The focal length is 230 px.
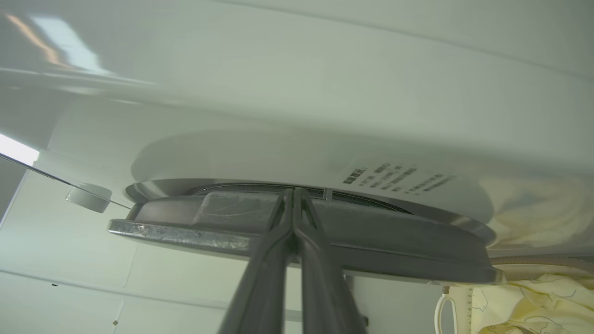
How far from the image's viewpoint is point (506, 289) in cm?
35.7

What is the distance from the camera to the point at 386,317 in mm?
846

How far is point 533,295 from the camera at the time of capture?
1.099ft

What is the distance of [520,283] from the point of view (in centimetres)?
34.4

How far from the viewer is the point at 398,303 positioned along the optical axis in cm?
81.1

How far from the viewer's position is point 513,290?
35.1 centimetres
